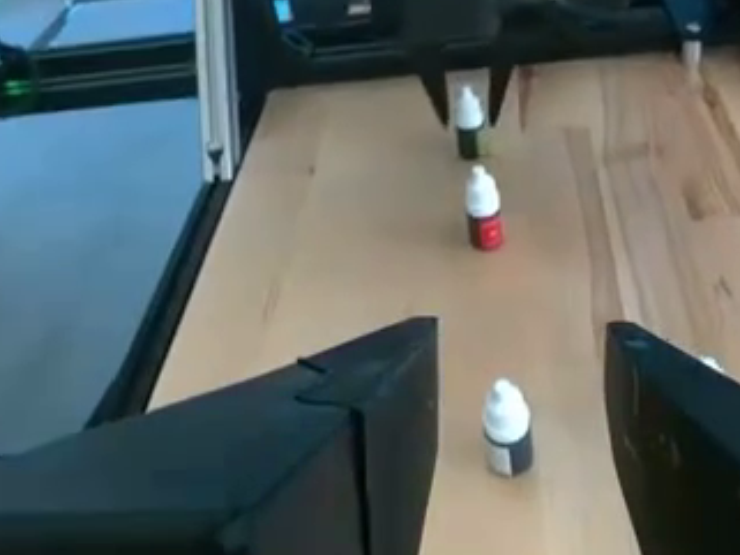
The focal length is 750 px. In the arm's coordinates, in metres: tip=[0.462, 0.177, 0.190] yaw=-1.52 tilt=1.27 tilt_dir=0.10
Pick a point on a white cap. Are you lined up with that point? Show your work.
White cap: pixel (508, 415)
Going straight down, the gripper lands: below the picture
Gap right in the picture ≈ -0.019 m
Gap up in the picture ≈ 0.104 m
Picture right, in the arm's axes = (cos(yaw), sin(yaw)) = (cos(-1.52), sin(-1.52)) = (0.051, -0.999)
Picture up, in the arm's axes = (-sin(yaw), cos(yaw)) = (0.999, 0.051)
Move = gap right × picture right + gap up × picture up = -0.019 × (0.051, -0.999) + 0.104 × (0.999, 0.051) = (0.103, 0.024) m
Goal = tip + move = (0.462, 0.177) + (0.103, 0.024) = (0.565, 0.201) m
Length of the move = √(0.103² + 0.024²) = 0.106 m
Lined up (within 0.02 m)? 0.106 ≥ 0.02, so no
